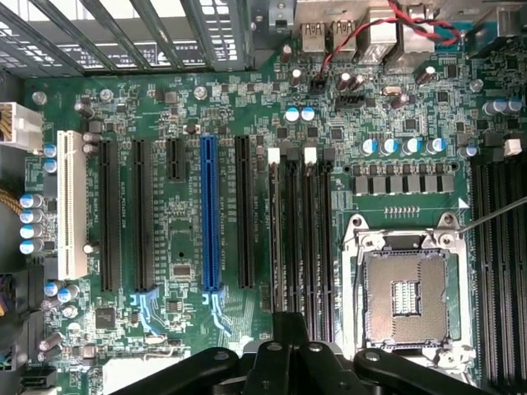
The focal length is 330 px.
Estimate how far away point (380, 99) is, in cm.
20.0
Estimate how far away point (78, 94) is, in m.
0.201
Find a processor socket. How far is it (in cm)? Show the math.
Location: (408, 297)
Opposite edges: (342, 288), (468, 284)
Apparent size = √((468 − 342)² + (288 − 284)²) = 126 px
True size ≈ 7.8 cm
Distance from the camera = focal length × true size ÷ apparent size = 330 × 7.8 ÷ 126 = 20.4 cm
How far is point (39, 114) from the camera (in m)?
0.196
